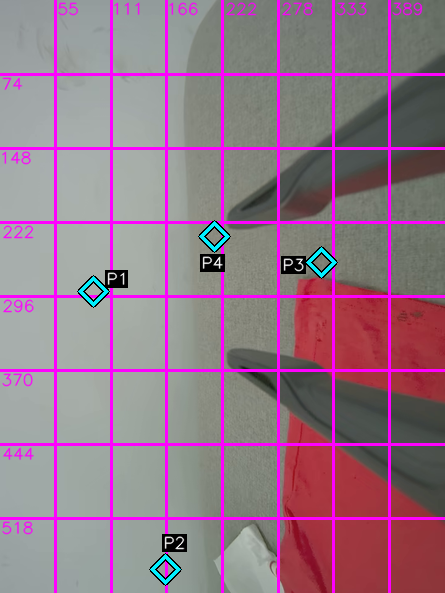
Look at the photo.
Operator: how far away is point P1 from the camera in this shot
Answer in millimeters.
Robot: approx. 482 mm
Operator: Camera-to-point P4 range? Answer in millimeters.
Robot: approx. 343 mm
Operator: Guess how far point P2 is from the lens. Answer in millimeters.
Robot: approx. 601 mm
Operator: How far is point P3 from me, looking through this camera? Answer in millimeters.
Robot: approx. 229 mm
